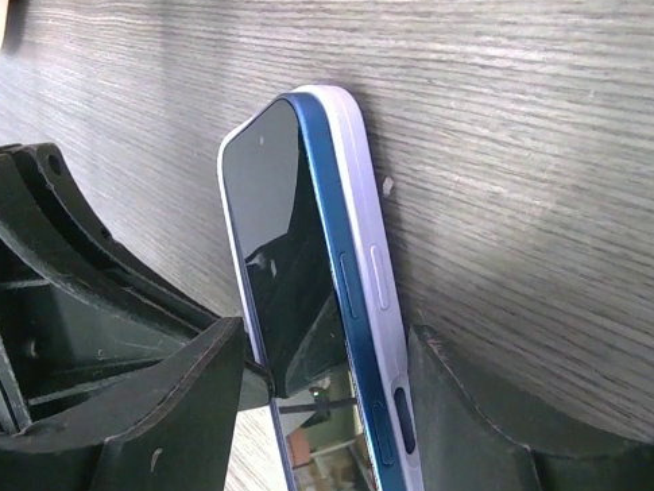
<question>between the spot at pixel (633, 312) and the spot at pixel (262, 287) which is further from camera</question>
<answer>the spot at pixel (262, 287)</answer>
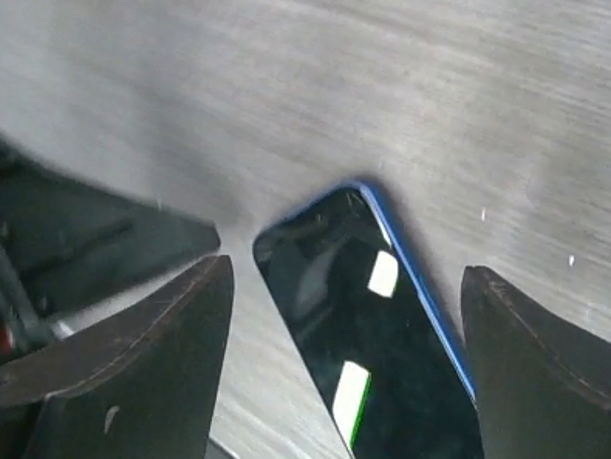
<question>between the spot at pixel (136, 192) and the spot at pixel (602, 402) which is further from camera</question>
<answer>the spot at pixel (136, 192)</answer>
